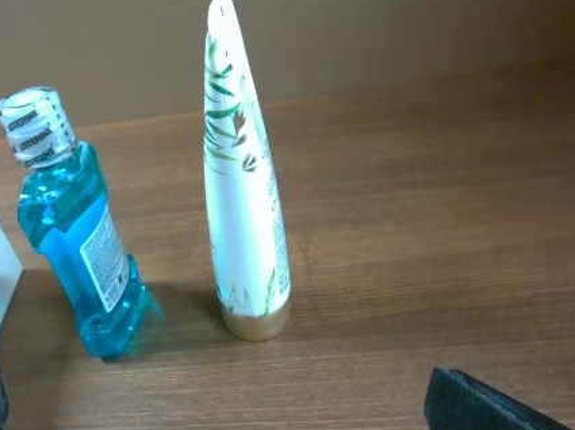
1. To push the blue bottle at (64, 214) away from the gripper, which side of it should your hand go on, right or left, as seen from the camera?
right
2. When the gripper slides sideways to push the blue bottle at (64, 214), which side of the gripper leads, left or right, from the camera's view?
left
